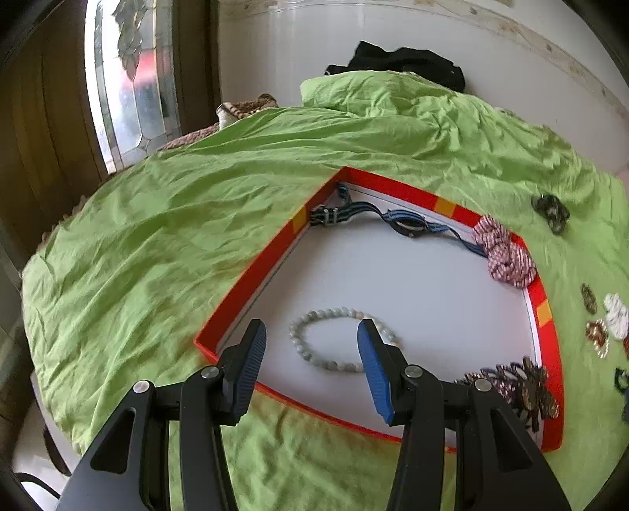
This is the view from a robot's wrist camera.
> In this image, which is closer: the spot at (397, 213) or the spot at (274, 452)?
spot at (274, 452)
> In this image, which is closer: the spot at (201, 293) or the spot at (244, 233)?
spot at (201, 293)
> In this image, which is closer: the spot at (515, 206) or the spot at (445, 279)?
spot at (445, 279)
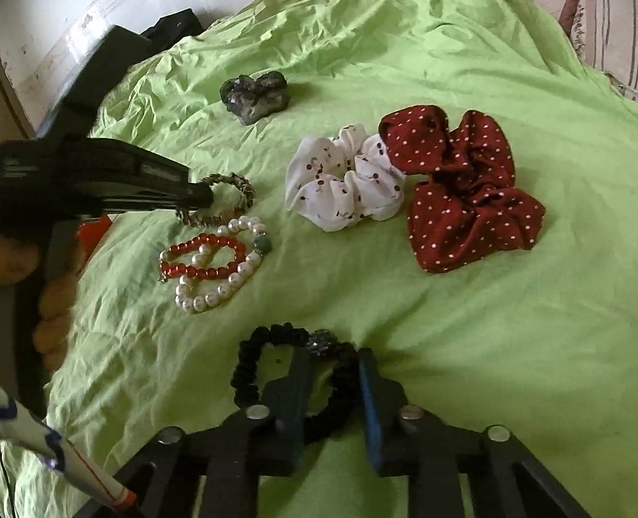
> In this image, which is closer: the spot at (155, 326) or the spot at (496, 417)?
spot at (496, 417)
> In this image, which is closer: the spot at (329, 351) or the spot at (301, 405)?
spot at (301, 405)
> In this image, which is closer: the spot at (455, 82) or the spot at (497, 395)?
spot at (497, 395)
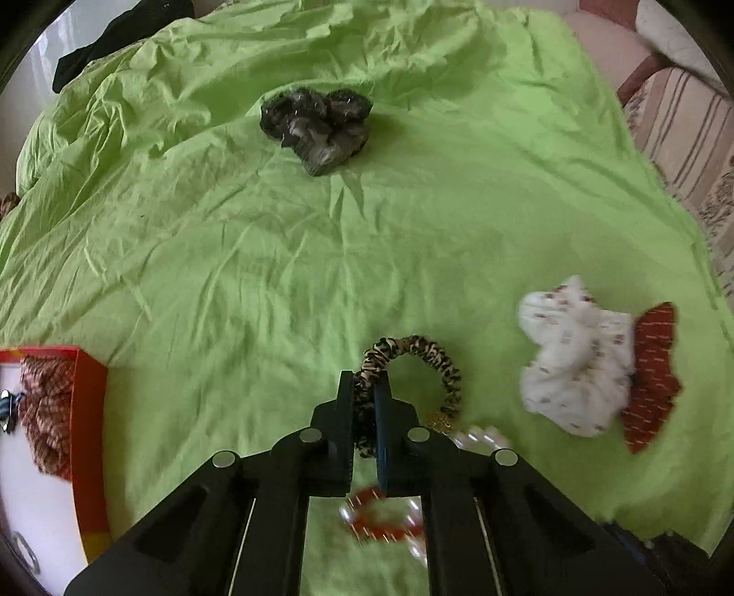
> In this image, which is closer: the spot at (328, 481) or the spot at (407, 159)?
spot at (328, 481)
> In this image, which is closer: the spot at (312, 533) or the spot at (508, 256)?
spot at (312, 533)
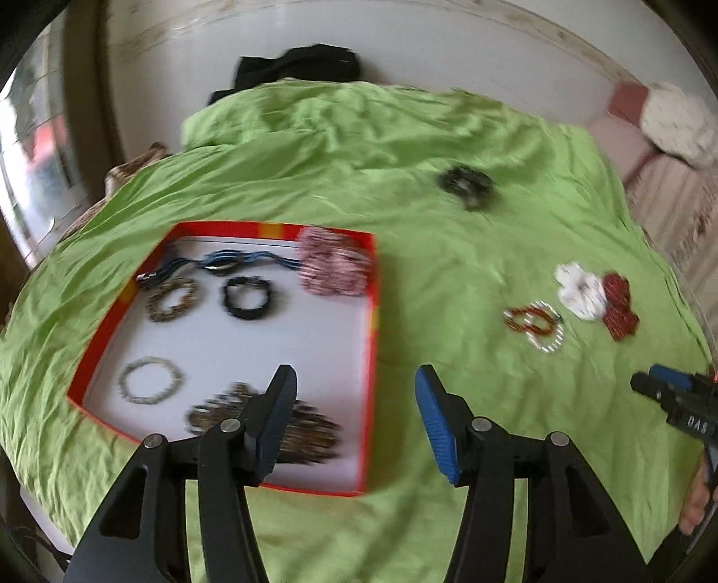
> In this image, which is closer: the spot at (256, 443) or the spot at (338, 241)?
spot at (256, 443)
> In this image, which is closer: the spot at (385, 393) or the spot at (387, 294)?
spot at (385, 393)
